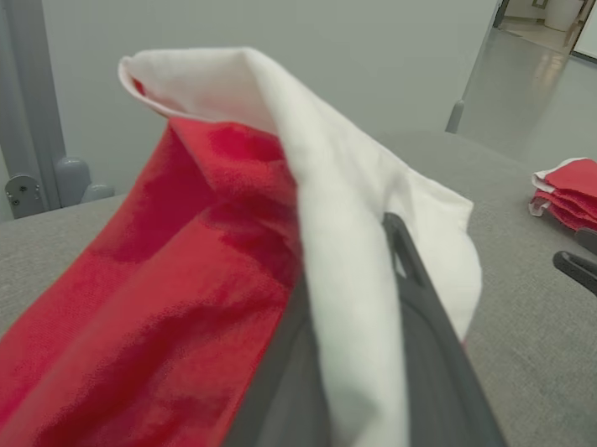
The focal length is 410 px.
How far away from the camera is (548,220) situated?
40.2cm

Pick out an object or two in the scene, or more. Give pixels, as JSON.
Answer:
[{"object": "garment", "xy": [351, 269]}]

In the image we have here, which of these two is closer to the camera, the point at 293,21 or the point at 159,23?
the point at 159,23

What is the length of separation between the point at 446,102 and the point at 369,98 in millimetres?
306

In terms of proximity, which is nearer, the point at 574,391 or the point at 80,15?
the point at 574,391

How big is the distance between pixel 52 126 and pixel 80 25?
132 millimetres

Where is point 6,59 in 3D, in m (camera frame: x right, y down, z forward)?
(-0.324, -0.184, 0.477)

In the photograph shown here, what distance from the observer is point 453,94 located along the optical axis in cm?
104.2

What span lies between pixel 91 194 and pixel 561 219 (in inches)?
24.65

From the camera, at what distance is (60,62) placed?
51.7cm

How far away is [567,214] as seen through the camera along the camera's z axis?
38.3 centimetres

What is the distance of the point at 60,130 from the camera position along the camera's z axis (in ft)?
1.841

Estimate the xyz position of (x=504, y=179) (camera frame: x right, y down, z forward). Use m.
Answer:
(0.247, -0.053, 0.464)

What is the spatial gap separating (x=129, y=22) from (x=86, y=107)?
0.126 m

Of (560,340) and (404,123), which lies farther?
(404,123)

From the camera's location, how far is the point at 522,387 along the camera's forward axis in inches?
9.24

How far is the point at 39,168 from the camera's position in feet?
1.870

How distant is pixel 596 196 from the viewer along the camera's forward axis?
0.362 metres
